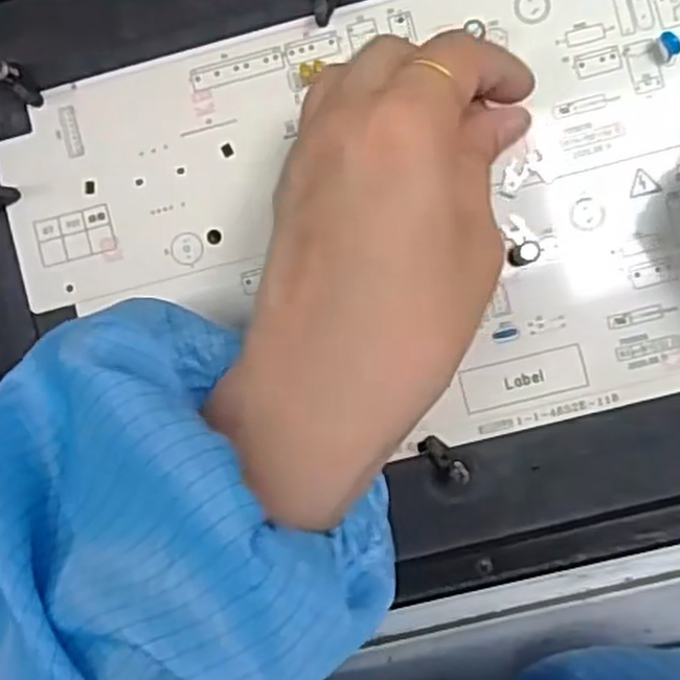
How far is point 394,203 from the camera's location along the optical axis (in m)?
0.193

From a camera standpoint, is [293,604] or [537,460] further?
[537,460]

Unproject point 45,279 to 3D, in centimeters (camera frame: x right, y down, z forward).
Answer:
(-11.7, -2.4, 30.7)

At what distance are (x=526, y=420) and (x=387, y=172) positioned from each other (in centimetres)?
14.3

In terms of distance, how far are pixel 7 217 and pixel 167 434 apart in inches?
6.42

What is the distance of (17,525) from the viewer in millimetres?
235

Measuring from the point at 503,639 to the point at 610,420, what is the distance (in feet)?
0.299

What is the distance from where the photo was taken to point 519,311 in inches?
11.79

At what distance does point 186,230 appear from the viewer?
0.997ft

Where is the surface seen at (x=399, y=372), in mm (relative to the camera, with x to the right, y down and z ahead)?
(15, 8, 203)

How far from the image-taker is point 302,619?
0.182m

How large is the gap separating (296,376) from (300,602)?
2.19 inches

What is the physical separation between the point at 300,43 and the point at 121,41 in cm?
7.1

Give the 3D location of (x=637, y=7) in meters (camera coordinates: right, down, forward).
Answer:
(0.113, -0.126, 0.291)

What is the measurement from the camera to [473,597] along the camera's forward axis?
0.301 m

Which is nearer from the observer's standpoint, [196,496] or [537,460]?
[196,496]

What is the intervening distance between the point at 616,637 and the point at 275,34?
0.260 metres

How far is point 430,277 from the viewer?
200 mm

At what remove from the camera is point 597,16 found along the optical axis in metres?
0.292

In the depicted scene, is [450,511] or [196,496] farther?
[450,511]

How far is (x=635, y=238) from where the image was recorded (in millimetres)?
296
